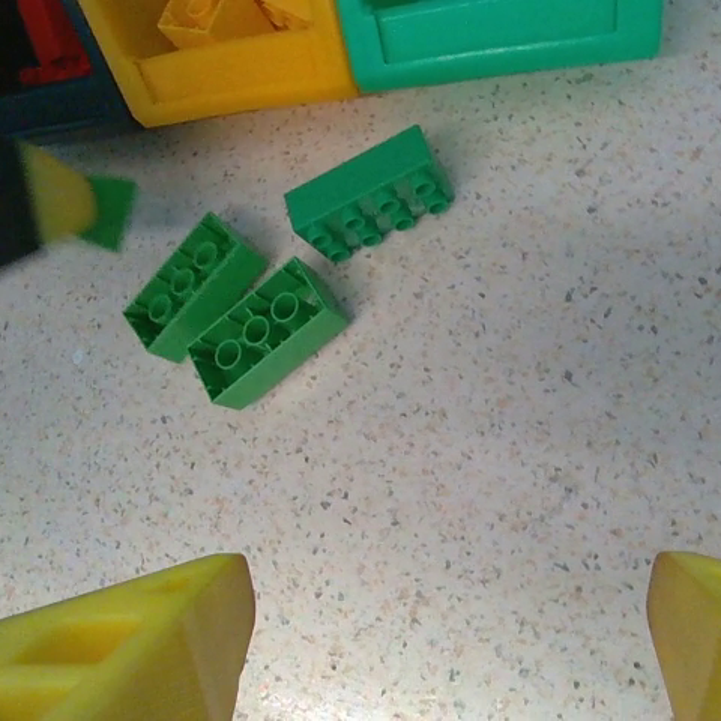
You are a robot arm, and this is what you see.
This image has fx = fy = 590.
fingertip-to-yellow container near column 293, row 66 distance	236 millimeters
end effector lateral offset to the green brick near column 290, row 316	left 64 millimeters
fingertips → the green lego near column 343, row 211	178 millimeters
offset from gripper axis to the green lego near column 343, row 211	left 41 millimeters, up 24 millimeters
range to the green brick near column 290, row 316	242 millimeters
